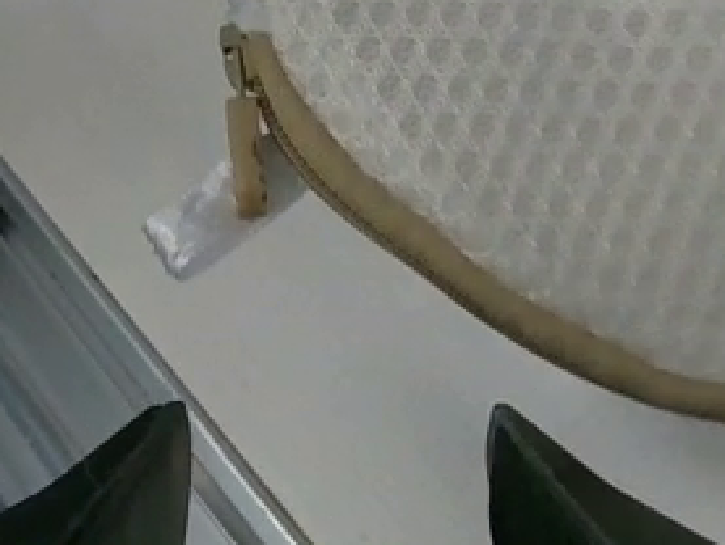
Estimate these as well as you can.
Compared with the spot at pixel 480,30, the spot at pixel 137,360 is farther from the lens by 19.9 centimeters.
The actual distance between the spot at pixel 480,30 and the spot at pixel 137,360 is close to 22.6 centimeters.
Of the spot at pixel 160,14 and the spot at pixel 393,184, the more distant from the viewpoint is the spot at pixel 160,14.
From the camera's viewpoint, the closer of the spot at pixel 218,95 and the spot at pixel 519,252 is the spot at pixel 519,252.
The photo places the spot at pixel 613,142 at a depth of 13.2 centimeters.
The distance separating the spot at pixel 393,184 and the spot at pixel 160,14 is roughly 21.6 centimeters.
